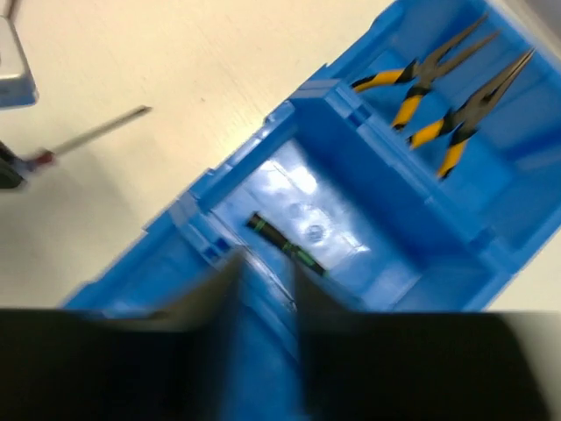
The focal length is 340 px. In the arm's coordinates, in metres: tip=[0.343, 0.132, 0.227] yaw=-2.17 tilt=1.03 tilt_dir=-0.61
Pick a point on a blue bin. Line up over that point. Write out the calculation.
Blue bin: at (406, 240)
Spot straight below the gripper: (270, 259)
Offset right in the image ≈ 0.141 m
Offset up in the image ≈ 0.021 m
Image right, in the arm's axes = (cos(yaw), sin(yaw)) = (cos(-2.17), sin(-2.17)) = (-0.564, -0.826)
Image up, in the arm's axes = (-sin(yaw), cos(yaw)) = (0.826, -0.564)
Move = offset right × image right + offset up × image up = 0.141 × (-0.564, -0.826) + 0.021 × (0.826, -0.564) = (-0.062, -0.128) m
Target = tip + move = (0.343, 0.132) + (-0.062, -0.128) = (0.281, 0.004) m
Distance to move = √((-0.062)² + (-0.128)²) = 0.142 m
Lined up before moving (within 0.02 m)? 0.142 ≥ 0.02, so no
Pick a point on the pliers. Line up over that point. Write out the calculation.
Pliers: at (431, 69)
Spot straight below the gripper: (270, 259)
Offset right in the image ≈ 0.144 m
Offset up in the image ≈ 0.172 m
Image right, in the arm's axes = (cos(yaw), sin(yaw)) = (cos(-2.17), sin(-2.17)) = (-0.564, -0.826)
Image up, in the arm's axes = (-sin(yaw), cos(yaw)) = (0.826, -0.564)
Move = offset right × image right + offset up × image up = 0.144 × (-0.564, -0.826) + 0.172 × (0.826, -0.564) = (0.061, -0.216) m
Target = tip + move = (0.343, 0.132) + (0.061, -0.216) = (0.404, -0.084) m
Distance to move = √(0.061² + (-0.216)²) = 0.224 m
Lined up before moving (within 0.02 m)? 0.224 ≥ 0.02, so no
